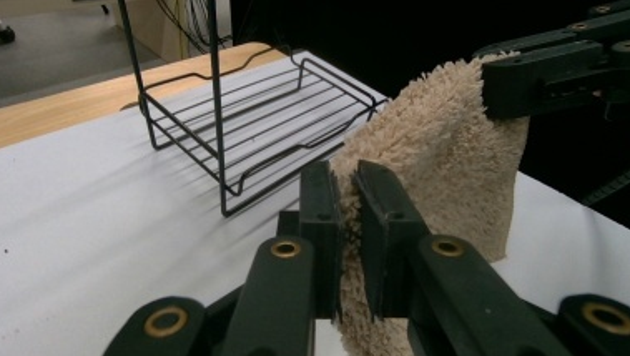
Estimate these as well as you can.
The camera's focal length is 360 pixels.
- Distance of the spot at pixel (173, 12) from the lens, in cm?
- About 142.7cm.
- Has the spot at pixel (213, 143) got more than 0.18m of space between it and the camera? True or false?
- True.
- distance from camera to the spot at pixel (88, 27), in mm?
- About 1768mm.
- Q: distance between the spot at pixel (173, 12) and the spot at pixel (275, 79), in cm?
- About 122.1cm.
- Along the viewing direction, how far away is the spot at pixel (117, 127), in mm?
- About 349mm.
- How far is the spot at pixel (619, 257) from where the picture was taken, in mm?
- About 328mm.
